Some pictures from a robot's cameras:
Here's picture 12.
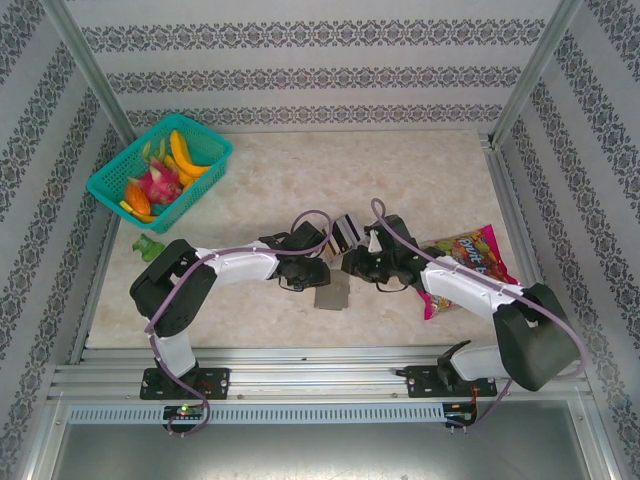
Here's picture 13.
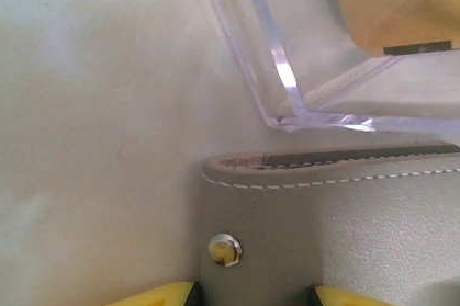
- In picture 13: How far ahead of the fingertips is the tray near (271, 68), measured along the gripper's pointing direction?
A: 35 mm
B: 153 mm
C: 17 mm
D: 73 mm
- C
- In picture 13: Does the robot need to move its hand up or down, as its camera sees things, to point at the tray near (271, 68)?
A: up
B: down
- A
